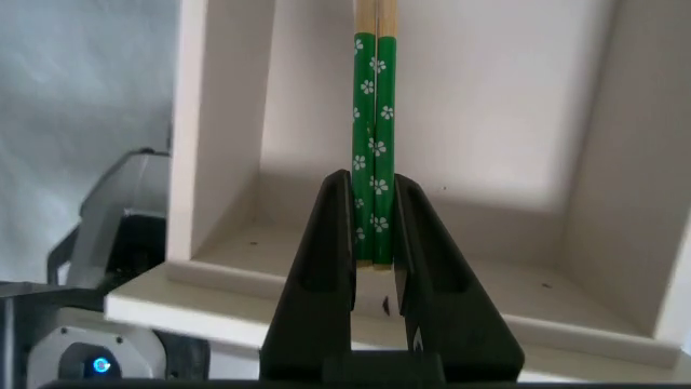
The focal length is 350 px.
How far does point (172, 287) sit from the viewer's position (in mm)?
245

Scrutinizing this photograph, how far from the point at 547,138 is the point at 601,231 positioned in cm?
10.8

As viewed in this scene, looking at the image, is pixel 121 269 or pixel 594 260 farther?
pixel 121 269

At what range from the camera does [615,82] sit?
306 millimetres

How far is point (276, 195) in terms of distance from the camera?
1.292 feet

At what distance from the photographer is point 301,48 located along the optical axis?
37.1cm

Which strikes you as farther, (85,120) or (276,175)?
(85,120)

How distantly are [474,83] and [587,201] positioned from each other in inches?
6.10

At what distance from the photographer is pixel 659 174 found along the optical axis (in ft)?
0.81

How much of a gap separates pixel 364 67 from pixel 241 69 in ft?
0.69

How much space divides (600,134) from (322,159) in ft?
0.87

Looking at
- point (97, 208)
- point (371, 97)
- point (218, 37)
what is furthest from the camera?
point (97, 208)

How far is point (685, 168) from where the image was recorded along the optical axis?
22.8cm

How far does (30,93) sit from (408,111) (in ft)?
2.99

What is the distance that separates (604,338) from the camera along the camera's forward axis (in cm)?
22.7

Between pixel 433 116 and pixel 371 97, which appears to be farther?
pixel 433 116

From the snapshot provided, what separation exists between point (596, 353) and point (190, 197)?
0.984 feet

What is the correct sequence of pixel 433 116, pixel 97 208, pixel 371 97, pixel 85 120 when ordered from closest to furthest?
pixel 371 97
pixel 433 116
pixel 97 208
pixel 85 120

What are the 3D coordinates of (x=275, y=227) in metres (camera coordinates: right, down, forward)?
(-0.075, 0.035, 0.387)

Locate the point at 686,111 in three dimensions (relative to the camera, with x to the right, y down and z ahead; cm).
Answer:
(22.7, -5.6, 23.3)

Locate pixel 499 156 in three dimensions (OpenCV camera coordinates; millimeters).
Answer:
(160, -41, 364)

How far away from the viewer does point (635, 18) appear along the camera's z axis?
0.960 feet

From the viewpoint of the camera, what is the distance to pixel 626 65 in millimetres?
295
